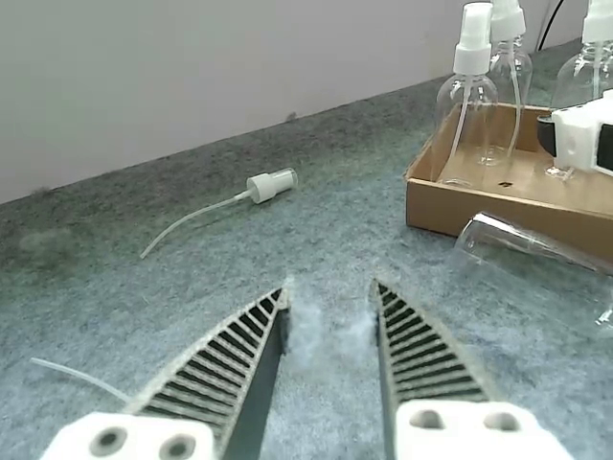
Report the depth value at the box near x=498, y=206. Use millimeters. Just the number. 282
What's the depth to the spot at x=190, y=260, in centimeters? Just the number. 32.3
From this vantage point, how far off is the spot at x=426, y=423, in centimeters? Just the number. 8.1
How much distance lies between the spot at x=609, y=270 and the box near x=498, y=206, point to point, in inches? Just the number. 2.9
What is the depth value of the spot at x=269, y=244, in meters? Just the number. 0.329
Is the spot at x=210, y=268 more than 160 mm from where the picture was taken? Yep
